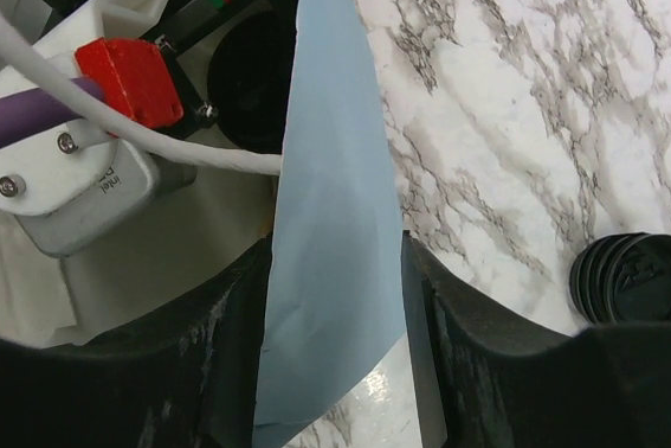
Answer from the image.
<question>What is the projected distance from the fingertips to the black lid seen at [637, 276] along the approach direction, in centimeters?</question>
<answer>10.9 cm.</answer>
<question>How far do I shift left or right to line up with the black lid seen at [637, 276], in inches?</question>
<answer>9.4 in right.</answer>
